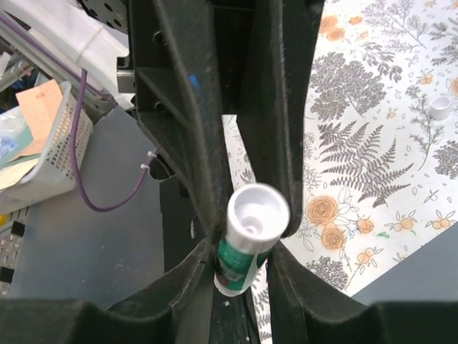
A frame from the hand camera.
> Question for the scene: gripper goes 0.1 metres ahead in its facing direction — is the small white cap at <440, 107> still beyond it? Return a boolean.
true
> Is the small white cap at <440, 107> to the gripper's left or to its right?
Easy: right.
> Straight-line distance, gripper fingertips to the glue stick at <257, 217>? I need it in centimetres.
Something like 5 centimetres.
